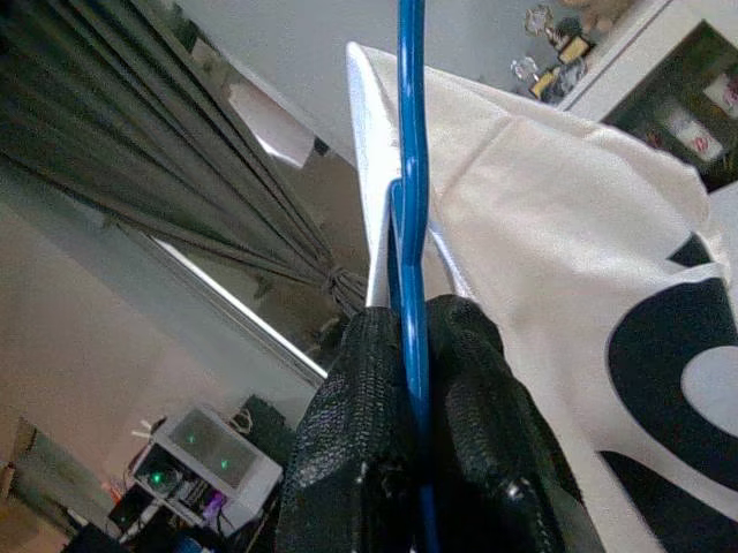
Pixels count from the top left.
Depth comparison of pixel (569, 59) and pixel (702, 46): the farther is pixel (569, 59).
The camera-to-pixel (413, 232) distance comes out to 79 millimeters.
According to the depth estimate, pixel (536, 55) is 1059 millimeters from the camera.
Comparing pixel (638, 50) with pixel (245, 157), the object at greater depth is pixel (245, 157).
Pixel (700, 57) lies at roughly 807 millimeters from the camera.
